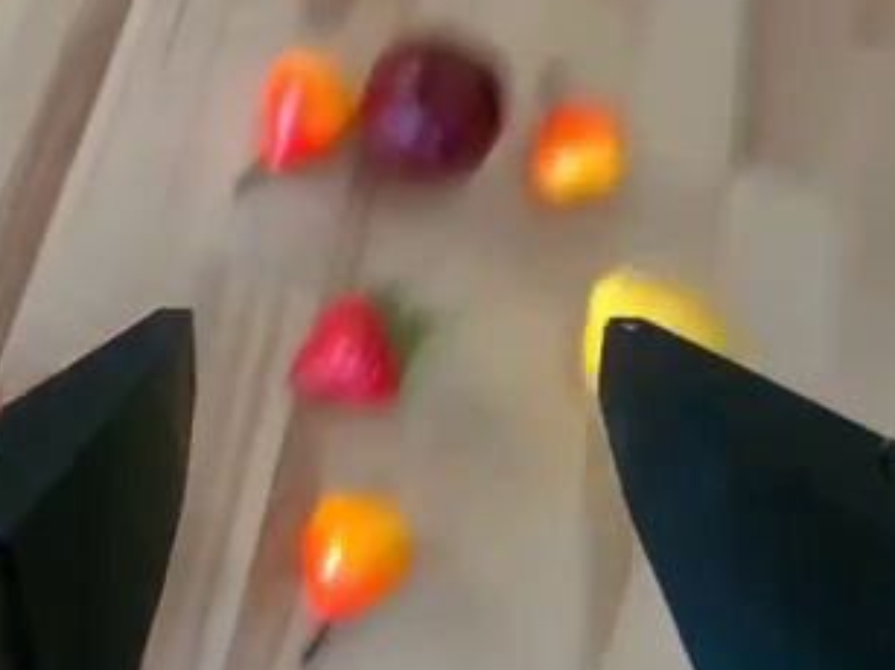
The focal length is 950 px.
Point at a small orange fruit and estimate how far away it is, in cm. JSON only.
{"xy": [354, 543], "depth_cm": 25.5}
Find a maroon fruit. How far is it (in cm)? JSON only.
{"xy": [430, 103], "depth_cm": 28.5}
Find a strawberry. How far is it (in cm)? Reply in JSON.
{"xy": [351, 351], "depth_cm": 26.9}
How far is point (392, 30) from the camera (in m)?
0.337
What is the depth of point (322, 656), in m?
0.269
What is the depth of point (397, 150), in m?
0.292
